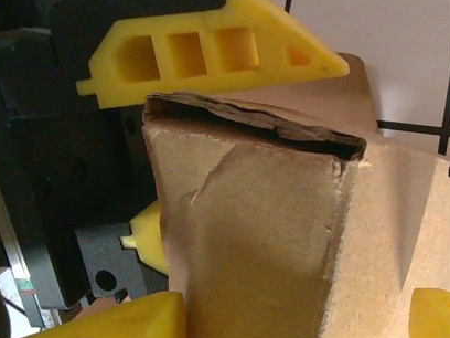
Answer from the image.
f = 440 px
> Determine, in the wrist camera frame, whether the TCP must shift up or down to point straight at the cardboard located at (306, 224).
Up.
